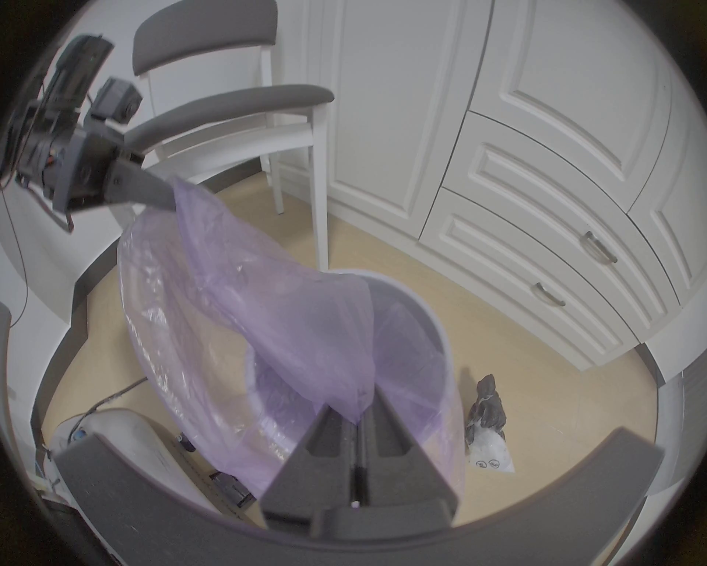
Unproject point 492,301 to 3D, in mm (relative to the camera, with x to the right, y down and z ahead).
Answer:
(439, 58, 522)

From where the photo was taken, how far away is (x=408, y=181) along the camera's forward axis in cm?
45.2

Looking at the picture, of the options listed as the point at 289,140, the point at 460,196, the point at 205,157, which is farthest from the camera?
the point at 460,196

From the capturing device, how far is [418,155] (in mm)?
389

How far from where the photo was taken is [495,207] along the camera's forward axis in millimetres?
354

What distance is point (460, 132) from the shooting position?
0.977 feet

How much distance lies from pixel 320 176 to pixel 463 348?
52.7cm

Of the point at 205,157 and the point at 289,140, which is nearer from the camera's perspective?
the point at 205,157

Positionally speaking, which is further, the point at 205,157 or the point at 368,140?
the point at 368,140

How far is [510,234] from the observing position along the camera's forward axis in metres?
0.367

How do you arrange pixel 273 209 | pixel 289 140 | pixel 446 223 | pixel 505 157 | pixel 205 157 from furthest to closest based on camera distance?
pixel 273 209 → pixel 446 223 → pixel 505 157 → pixel 289 140 → pixel 205 157

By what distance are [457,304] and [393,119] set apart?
52.6 cm

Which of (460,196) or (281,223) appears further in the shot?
(281,223)

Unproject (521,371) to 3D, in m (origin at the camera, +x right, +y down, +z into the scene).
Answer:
(0.479, 0.252, 0.405)

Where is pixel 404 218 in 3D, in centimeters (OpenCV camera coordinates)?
(15.1, -19.1, 53.6)

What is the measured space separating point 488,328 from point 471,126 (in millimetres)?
519

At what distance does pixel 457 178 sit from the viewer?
0.370 metres

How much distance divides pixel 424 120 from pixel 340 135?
251mm

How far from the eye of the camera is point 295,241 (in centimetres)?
63.4

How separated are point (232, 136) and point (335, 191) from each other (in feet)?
1.493

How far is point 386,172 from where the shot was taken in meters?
0.473

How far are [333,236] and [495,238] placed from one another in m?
0.502

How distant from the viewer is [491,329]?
0.484 m
